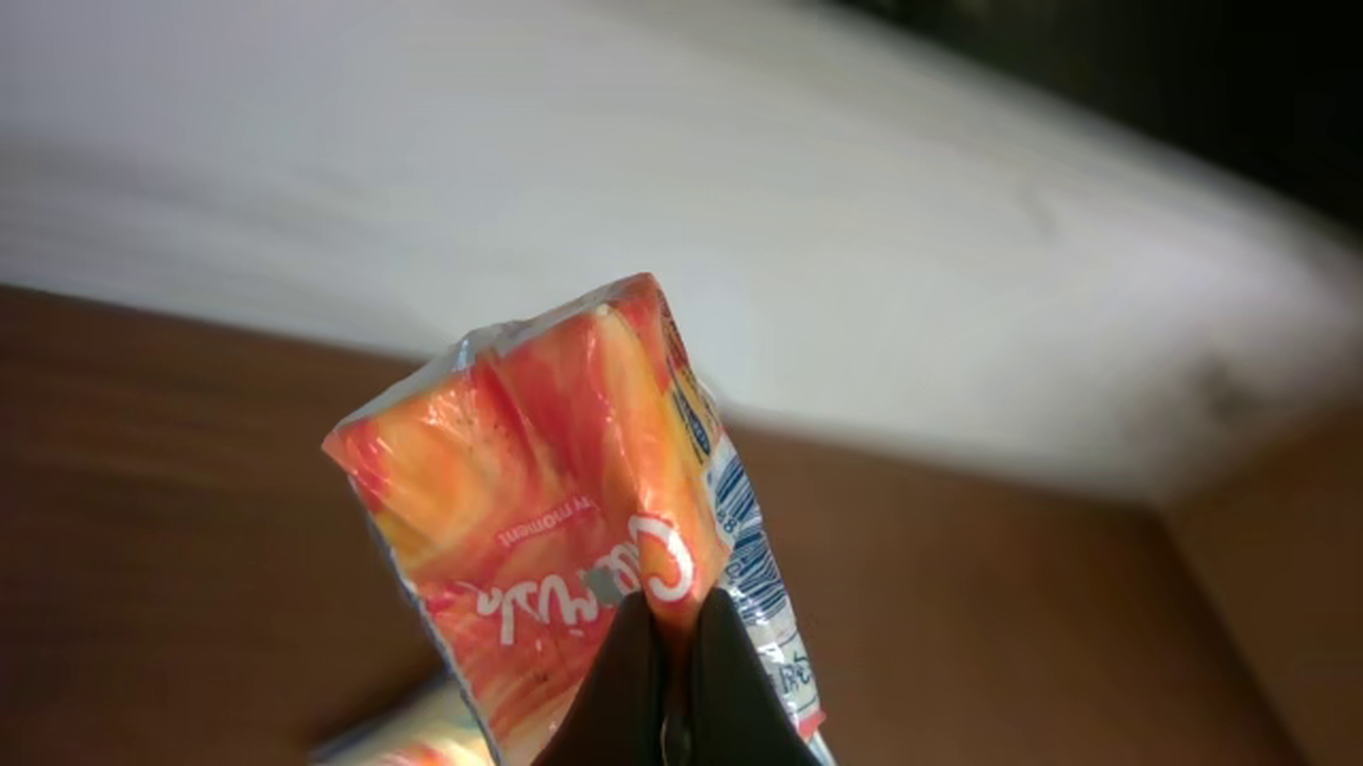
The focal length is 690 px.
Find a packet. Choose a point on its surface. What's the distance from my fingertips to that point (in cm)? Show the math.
Where the fingertips would meet: at (676, 629), depth ≈ 9.5 cm
Packet: at (542, 464), depth ≈ 9.9 cm
Forward = object depth - fingertip depth = 9.9 - 9.5 = 0.4 cm
Right of the fingertips ≈ -1.9 cm
Down from the fingertips ≈ -2.2 cm
Distance = √(forward² + right² + down²) = √(0.4² + (-1.9)² + (-2.2)²) = 2.9 cm
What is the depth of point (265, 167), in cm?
47.9
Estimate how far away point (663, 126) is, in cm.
49.1
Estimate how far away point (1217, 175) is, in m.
0.586
